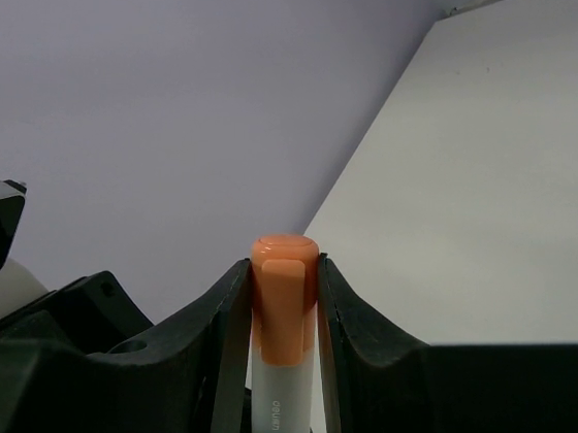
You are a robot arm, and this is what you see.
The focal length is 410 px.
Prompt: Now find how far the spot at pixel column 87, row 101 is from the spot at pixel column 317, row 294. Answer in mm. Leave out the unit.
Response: 494

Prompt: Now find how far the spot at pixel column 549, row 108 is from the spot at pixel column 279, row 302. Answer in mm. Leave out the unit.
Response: 399

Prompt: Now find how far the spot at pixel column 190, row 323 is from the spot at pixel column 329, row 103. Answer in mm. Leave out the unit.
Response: 614

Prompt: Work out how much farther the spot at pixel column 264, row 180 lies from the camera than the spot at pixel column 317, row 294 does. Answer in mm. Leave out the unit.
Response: 503

